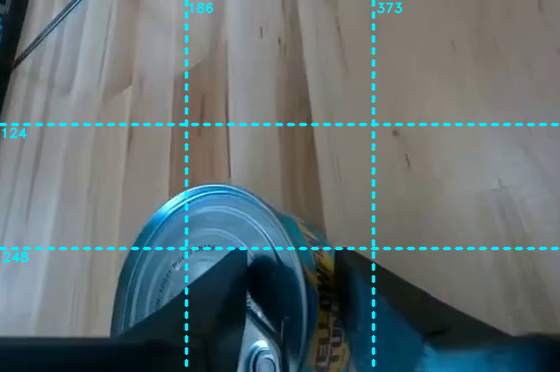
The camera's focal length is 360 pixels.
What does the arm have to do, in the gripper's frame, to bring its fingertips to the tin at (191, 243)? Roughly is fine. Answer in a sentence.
The TCP reaches the tin at (191, 243) after a tool-frame translation of 34 mm left, 0 mm up and 15 mm forward.
